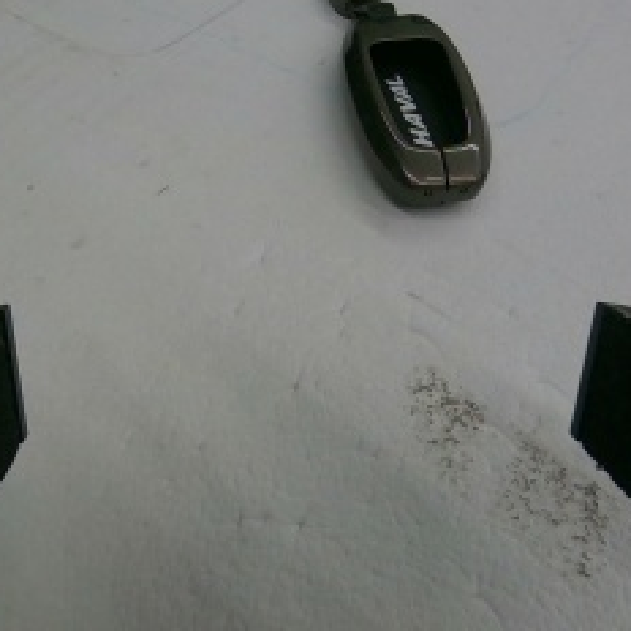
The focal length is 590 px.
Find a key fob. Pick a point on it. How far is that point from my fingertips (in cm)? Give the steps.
Where the fingertips would meet: at (280, 338), depth ≈ 11.2 cm
Key fob: at (412, 85), depth ≈ 19.4 cm
Ahead = object depth - fingertip depth = 19.4 - 11.2 = 8.2 cm
Right of the fingertips ≈ 5.0 cm
Down from the fingertips ≈ -7.8 cm
Distance = √(ahead² + right² + down²) = √(8.2² + 5.0² + (-7.8)²) = 12.4 cm
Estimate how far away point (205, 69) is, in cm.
22.7
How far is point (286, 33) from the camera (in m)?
0.24
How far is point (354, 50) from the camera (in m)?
0.20
